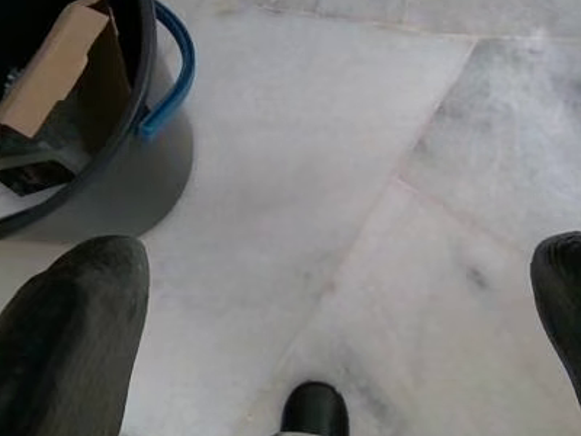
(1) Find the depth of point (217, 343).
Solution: From the viewpoint of this photo, point (217, 343) is 646 millimetres away.
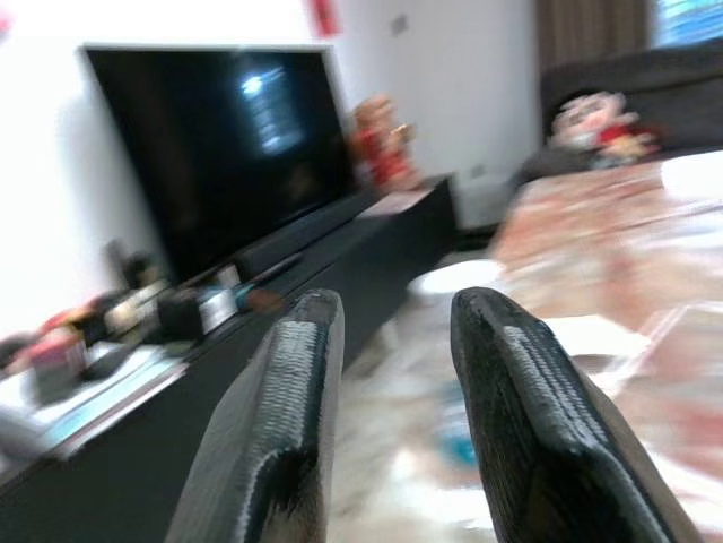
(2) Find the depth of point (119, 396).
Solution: From the viewpoint of this photo, point (119, 396) is 749 millimetres away.
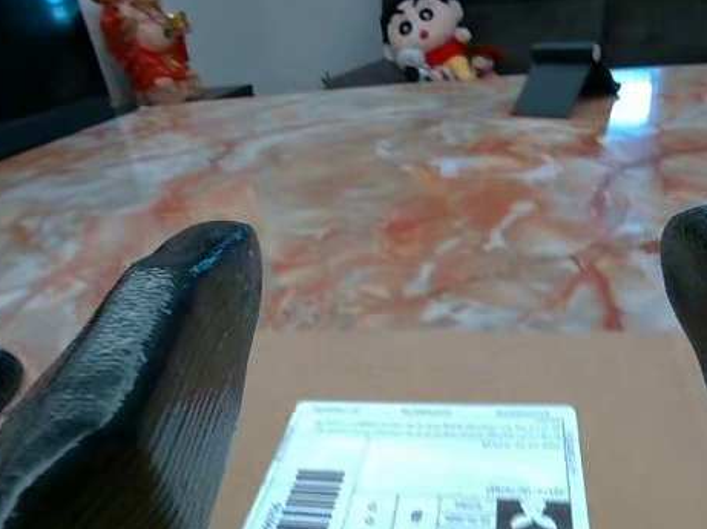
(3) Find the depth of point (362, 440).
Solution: From the viewpoint of this photo, point (362, 440) is 217 millimetres away.
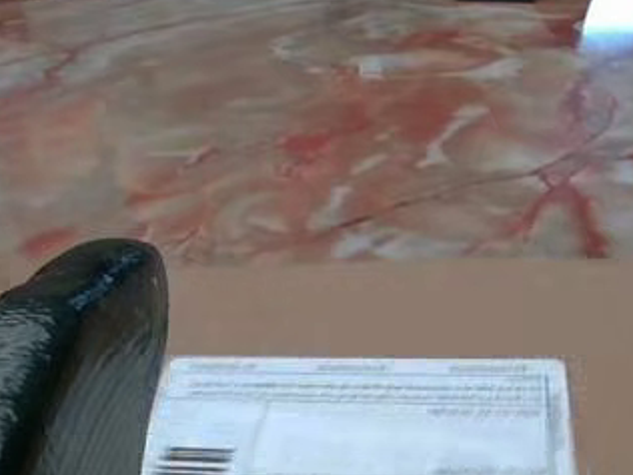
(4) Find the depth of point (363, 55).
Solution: From the viewpoint of this photo, point (363, 55) is 521 millimetres away.
